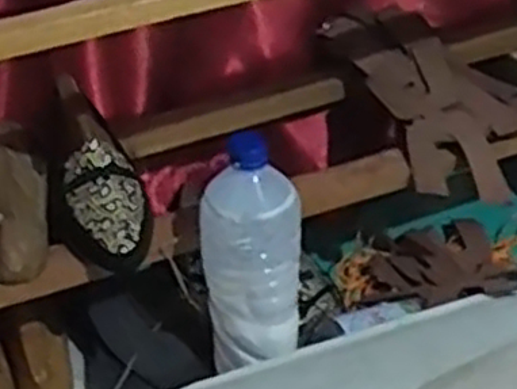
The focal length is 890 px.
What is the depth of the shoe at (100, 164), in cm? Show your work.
Edge pixels: (73, 77), (96, 266)
True span across the line of sight ≈ 18.3 cm
Apparent span = √((96 − 73)² + (266 − 77)²) = 190 px
Distance = focal length × true span ÷ apparent span = 890 × 18.3 ÷ 190 = 85.7 cm
